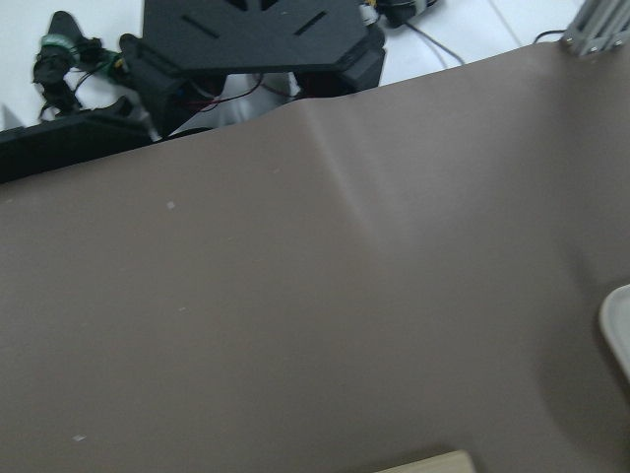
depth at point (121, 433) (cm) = 36.9
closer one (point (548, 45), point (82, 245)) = point (82, 245)
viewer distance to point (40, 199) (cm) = 45.3
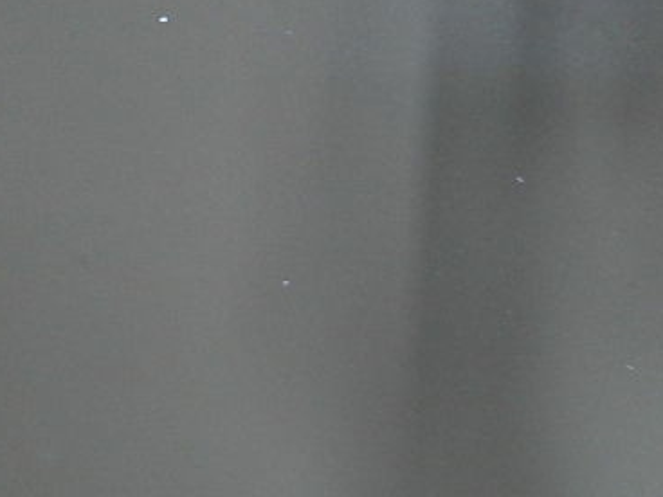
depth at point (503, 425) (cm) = 35.3
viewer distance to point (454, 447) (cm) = 35.8
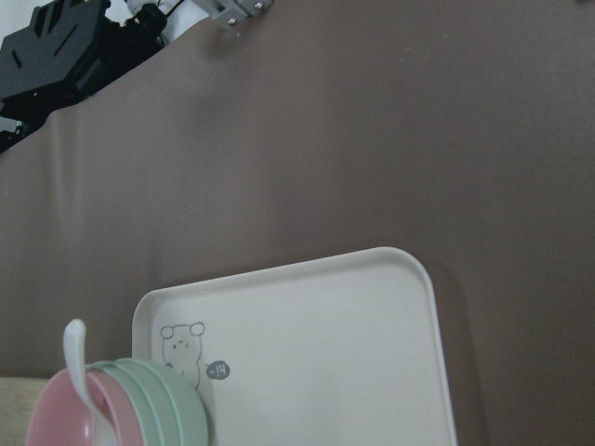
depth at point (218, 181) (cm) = 42.4
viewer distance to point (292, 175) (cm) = 37.6
